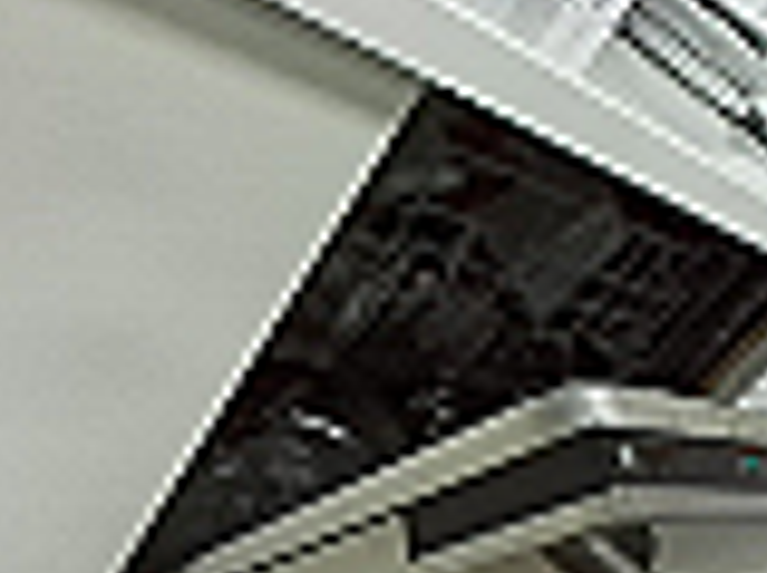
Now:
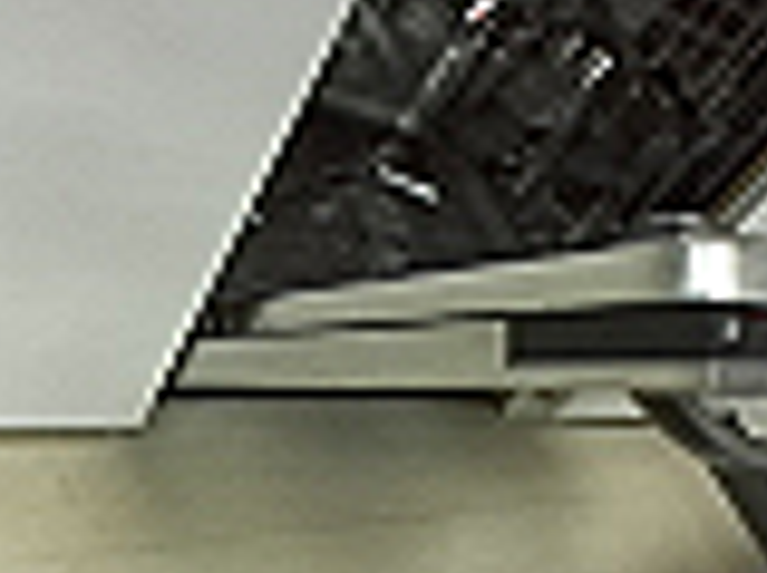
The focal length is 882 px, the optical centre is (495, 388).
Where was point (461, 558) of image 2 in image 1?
out of view
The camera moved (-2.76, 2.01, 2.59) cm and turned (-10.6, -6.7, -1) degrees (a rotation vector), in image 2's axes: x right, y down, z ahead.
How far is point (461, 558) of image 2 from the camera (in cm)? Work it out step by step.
In image 1: out of view, so can't triangulate
Estimated depth: about 122.4 cm
